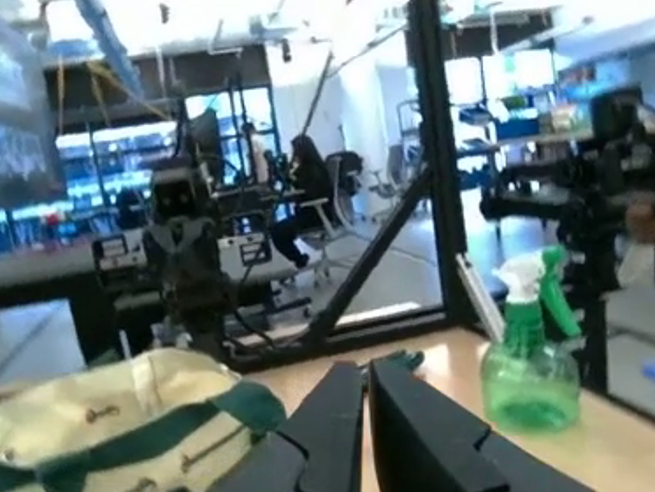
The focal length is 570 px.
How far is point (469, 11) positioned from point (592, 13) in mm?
946

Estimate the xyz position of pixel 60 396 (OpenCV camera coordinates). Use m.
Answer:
(-0.188, 0.106, 0.386)

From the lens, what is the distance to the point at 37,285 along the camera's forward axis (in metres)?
1.00

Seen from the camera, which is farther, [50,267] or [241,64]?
[241,64]

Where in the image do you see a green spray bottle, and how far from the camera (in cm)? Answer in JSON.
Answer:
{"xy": [529, 361], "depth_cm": 50.4}

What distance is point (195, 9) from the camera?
188.99 inches

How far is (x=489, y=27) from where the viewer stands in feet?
16.45

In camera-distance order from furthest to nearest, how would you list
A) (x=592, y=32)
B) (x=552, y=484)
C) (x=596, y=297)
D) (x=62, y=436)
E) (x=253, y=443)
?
(x=592, y=32) > (x=596, y=297) > (x=62, y=436) > (x=253, y=443) > (x=552, y=484)

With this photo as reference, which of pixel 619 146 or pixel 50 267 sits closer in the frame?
pixel 619 146

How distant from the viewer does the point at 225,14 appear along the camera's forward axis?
4851mm

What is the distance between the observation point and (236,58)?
4928mm

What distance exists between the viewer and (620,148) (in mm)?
904

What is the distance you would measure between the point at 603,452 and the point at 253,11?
4.98 meters

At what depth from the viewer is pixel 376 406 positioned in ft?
0.31

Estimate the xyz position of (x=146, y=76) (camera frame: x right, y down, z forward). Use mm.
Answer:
(-1551, -1443, 4881)

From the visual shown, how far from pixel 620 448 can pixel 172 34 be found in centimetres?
503.1

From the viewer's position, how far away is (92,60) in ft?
15.80

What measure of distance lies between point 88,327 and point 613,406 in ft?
2.87
